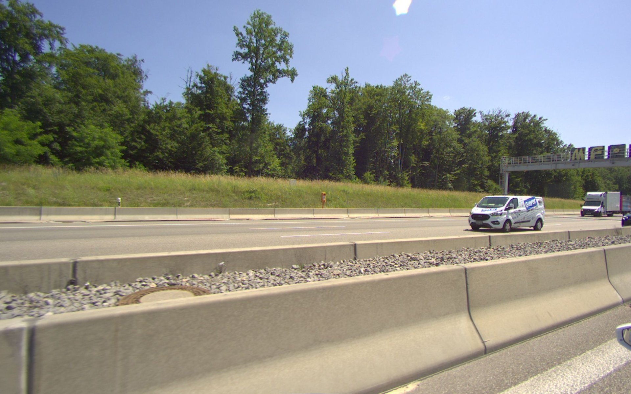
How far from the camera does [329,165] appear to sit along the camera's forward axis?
58.2 metres

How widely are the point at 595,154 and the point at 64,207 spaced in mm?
53414

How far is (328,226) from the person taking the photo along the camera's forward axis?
1713cm

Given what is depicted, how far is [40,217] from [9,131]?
17.3 m

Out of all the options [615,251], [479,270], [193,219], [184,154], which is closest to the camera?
[479,270]

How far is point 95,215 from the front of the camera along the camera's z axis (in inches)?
760

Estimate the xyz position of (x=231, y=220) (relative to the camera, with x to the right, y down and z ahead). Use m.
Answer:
(-5.34, 1.26, 19.97)

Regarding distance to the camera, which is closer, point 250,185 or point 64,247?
point 64,247

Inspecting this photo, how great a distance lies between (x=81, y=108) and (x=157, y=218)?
25102 millimetres

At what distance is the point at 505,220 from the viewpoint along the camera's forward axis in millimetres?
17931

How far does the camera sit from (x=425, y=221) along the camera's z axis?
75.5 feet

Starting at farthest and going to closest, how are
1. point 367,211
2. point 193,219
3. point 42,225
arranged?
point 367,211 > point 193,219 > point 42,225

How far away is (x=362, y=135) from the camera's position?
62297 millimetres

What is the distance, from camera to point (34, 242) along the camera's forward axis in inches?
388

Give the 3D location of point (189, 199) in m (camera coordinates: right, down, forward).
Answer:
(-10.39, -0.01, 26.18)

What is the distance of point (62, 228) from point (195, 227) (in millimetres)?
5190

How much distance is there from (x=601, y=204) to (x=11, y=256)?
2283 inches

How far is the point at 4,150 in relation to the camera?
27.5 m

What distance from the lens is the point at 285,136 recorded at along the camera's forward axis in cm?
7193

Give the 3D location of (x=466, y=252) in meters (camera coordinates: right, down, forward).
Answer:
(2.57, 0.89, 5.62)

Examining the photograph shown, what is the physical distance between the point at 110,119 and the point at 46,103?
6.44 m

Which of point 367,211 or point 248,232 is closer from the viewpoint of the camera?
point 248,232

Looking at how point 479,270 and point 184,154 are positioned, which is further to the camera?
point 184,154
